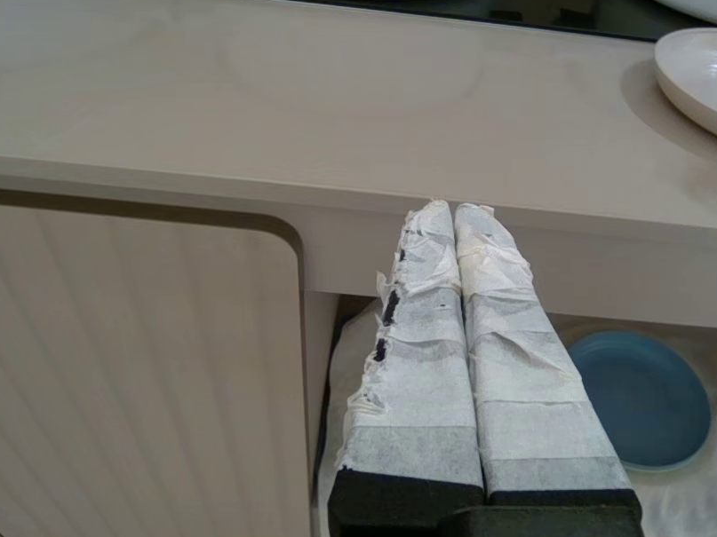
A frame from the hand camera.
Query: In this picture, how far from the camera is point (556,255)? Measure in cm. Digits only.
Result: 36.9
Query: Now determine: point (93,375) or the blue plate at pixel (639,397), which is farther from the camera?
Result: blue plate at pixel (639,397)
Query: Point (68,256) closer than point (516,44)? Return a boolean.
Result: True
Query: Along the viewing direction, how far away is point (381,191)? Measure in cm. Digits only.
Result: 34.5
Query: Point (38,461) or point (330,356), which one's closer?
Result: point (38,461)
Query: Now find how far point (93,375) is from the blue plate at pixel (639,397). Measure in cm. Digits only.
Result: 65.0
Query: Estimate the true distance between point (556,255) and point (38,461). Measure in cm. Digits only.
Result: 54.1
